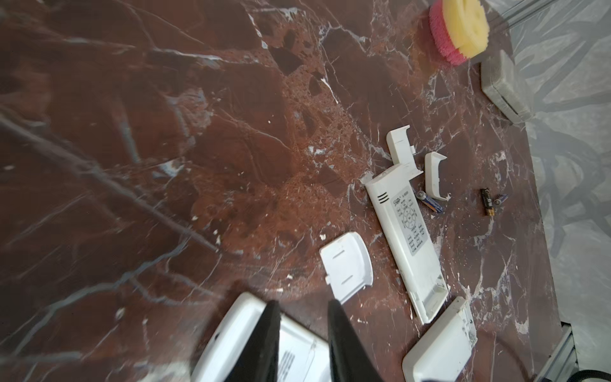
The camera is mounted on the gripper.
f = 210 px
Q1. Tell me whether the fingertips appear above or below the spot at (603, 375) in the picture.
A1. Above.

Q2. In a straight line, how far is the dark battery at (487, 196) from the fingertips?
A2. 0.390 m.

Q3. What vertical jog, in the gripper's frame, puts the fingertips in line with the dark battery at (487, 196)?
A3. 0.076 m down.

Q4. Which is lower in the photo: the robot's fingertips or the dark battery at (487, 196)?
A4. The robot's fingertips.

